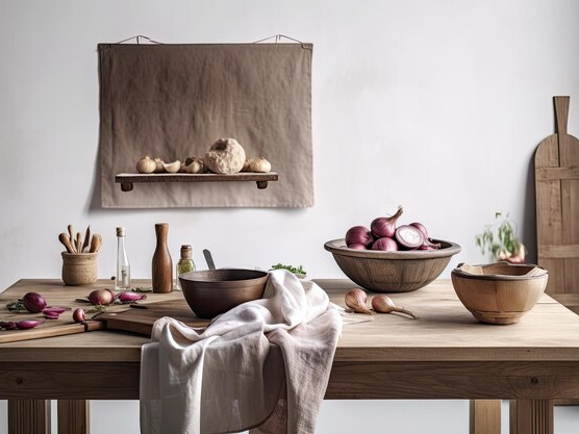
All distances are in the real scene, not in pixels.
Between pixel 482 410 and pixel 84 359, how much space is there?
4.97ft

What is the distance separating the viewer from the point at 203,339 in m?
1.83

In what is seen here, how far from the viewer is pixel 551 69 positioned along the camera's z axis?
4276mm

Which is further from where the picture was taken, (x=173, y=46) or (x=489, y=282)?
(x=173, y=46)

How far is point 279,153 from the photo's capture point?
4.31m

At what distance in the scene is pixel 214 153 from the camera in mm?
4077

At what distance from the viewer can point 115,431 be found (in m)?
3.85

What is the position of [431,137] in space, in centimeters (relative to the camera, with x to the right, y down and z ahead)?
(79, -44, 432)

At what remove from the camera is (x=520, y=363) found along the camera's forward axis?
1.86 m

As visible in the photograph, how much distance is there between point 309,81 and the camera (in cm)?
429

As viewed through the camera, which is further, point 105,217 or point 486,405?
point 105,217

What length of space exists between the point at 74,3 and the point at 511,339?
10.7 ft

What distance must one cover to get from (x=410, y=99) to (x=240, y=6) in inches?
42.2

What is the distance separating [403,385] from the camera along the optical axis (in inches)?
73.8

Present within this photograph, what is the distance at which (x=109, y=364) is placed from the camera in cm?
186

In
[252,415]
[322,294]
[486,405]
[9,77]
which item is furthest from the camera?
[9,77]

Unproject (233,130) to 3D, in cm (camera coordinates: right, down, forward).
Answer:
(-31, -48, 431)

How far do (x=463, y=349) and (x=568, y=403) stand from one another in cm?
277

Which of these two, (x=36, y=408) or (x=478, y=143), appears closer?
(x=36, y=408)

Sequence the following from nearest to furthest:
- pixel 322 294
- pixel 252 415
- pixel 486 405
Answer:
pixel 252 415, pixel 322 294, pixel 486 405

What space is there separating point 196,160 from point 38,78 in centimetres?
100

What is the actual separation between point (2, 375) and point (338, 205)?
2.71m

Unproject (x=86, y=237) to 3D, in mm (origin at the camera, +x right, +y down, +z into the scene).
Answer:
(-721, 74, 2767)
